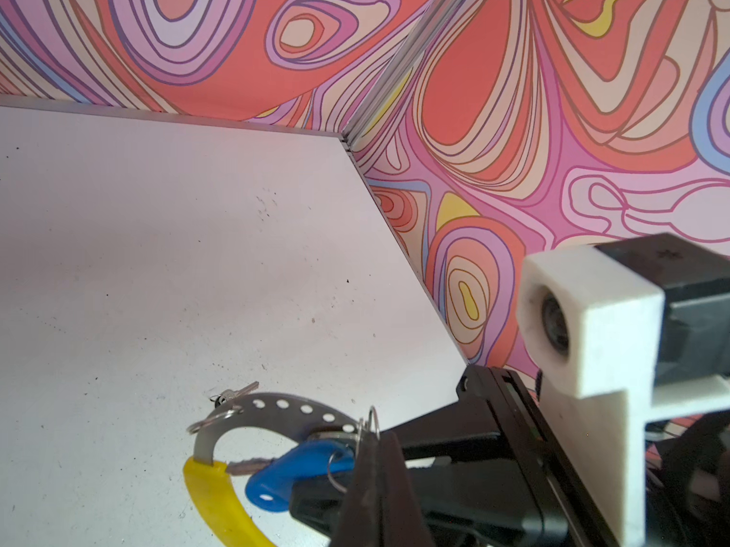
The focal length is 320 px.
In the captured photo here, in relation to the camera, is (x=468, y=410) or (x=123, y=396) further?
(x=123, y=396)

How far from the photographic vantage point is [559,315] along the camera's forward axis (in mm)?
90

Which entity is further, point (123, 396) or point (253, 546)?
point (123, 396)

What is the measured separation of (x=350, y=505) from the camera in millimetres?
68

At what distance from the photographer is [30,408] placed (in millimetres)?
314

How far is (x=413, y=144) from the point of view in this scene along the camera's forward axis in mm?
781

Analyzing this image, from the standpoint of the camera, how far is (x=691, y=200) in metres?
0.478

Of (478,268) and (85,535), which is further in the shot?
(478,268)

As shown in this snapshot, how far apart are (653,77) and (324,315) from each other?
632mm

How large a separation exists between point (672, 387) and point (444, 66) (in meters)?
0.763

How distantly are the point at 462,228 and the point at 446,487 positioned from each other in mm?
686

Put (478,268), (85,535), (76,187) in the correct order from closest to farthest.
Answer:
(85,535) → (76,187) → (478,268)

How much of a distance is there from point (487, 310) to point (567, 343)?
2.296 ft

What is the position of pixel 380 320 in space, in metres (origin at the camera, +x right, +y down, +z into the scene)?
(0.032, 0.086, 0.631)

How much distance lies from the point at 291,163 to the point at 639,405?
0.689m

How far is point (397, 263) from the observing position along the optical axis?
741 mm

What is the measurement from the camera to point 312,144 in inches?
29.70

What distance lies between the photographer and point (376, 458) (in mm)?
81

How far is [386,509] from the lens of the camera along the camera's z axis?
6.7 centimetres

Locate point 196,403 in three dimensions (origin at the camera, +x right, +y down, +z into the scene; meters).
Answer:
(-0.199, 0.145, 0.393)

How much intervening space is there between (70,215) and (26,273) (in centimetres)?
8.1

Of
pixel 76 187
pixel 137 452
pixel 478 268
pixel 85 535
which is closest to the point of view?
pixel 85 535

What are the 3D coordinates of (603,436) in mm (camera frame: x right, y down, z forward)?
(73, 46, 95)
